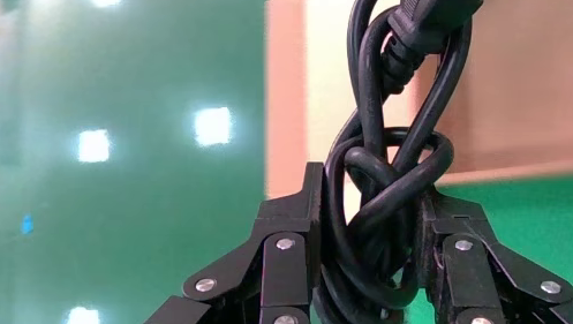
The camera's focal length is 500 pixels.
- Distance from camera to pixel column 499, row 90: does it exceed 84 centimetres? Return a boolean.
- false
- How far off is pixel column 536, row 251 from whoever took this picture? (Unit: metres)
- 0.400 metres from the camera.
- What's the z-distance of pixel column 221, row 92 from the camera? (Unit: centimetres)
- 69.2 centimetres.
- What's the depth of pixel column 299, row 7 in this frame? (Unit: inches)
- Looks like 23.1 inches.
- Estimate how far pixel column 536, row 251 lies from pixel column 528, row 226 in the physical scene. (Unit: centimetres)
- About 2.2 centimetres apart.
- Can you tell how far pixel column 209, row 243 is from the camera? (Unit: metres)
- 0.670 metres or so.
